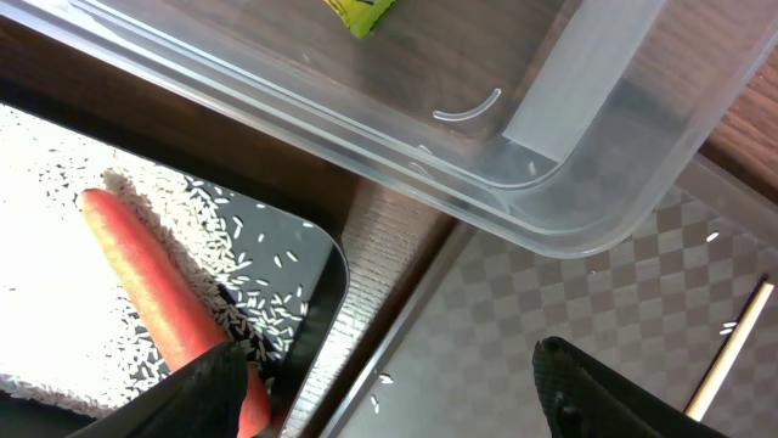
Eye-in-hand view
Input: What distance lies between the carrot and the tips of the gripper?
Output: Around 13.0 cm
